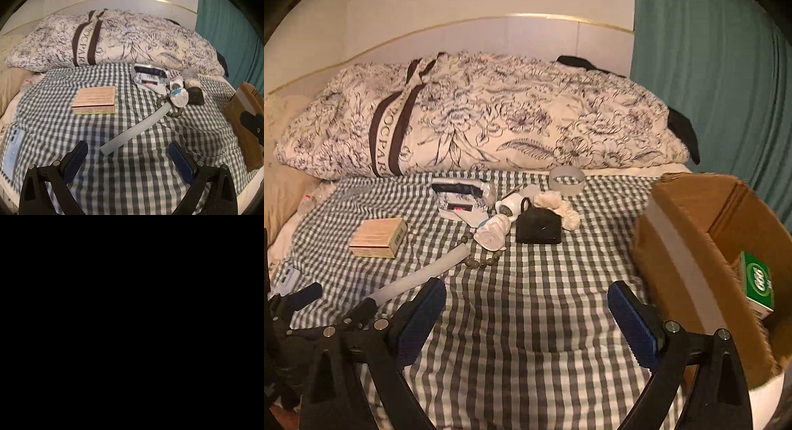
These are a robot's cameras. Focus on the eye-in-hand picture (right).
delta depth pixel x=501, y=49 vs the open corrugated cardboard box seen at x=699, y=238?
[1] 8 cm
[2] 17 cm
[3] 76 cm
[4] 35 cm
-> 3
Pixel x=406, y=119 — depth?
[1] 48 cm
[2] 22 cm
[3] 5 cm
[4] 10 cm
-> 1
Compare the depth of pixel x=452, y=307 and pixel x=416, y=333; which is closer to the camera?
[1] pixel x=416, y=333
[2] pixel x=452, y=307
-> 1
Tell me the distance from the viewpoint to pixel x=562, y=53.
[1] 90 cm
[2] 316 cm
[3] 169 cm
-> 1
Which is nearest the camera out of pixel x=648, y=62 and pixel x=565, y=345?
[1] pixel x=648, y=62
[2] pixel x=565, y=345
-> 2
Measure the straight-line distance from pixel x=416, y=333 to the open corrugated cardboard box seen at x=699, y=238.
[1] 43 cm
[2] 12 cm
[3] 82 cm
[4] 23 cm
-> 4
